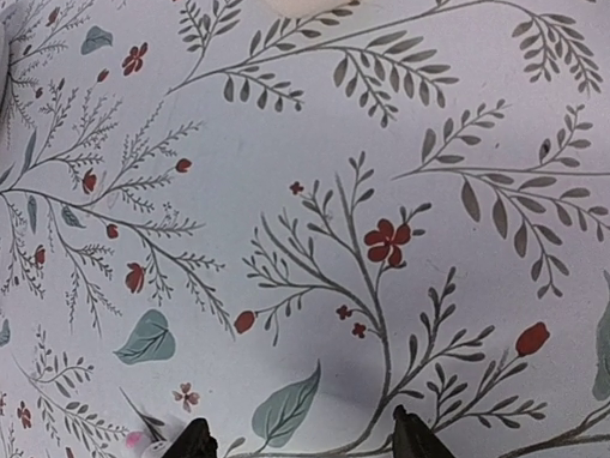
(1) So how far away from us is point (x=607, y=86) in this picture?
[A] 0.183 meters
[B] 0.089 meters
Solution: B
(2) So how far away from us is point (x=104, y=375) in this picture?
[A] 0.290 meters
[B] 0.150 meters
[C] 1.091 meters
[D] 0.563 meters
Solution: B
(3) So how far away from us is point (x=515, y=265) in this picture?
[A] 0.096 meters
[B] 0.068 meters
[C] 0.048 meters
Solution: A
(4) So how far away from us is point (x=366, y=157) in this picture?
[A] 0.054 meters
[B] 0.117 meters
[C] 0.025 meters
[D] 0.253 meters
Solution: B
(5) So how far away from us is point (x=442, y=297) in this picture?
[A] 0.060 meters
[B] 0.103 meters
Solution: B
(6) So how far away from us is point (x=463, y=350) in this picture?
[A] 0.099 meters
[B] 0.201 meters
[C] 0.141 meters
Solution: A
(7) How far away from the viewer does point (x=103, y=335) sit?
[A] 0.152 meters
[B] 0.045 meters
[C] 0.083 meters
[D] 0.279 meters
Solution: A
